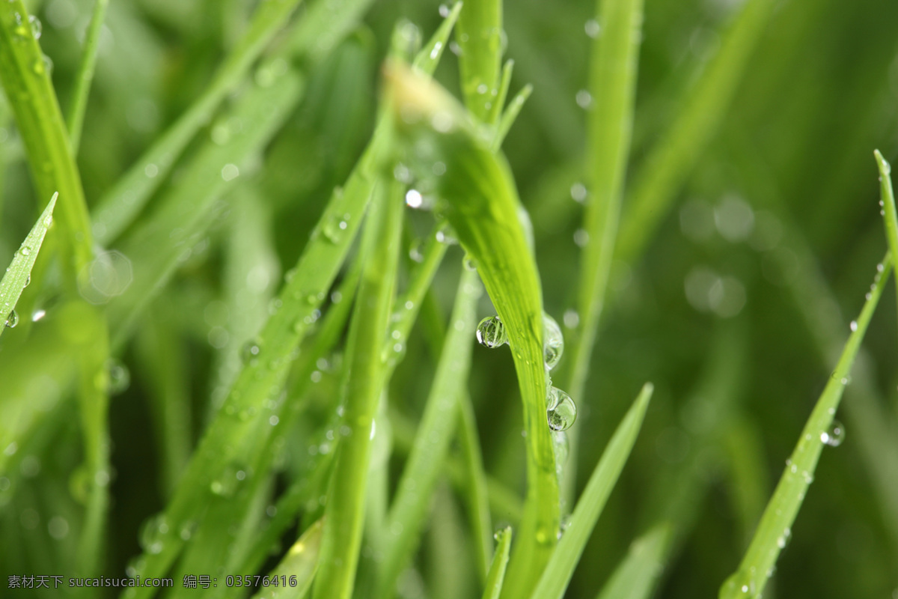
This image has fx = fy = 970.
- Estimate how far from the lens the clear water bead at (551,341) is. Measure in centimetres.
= 5.6
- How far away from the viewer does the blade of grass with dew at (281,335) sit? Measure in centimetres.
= 5.6
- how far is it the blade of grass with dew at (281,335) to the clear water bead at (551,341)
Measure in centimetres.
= 1.6
